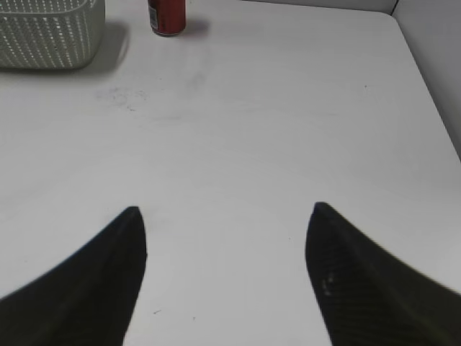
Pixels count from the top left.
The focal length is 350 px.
How far left or right of the fingertips is the basket at pixel (45, 34)? [centimeters] Leave out the unit. Positive means right.
-17.1

For the tool to point directly at the basket at pixel (45, 34), does it move up or down in the camera picture?
up

What is the distance between the camera and the basket at pixel (45, 34)? [centimeters] Leave out the unit.
34.4

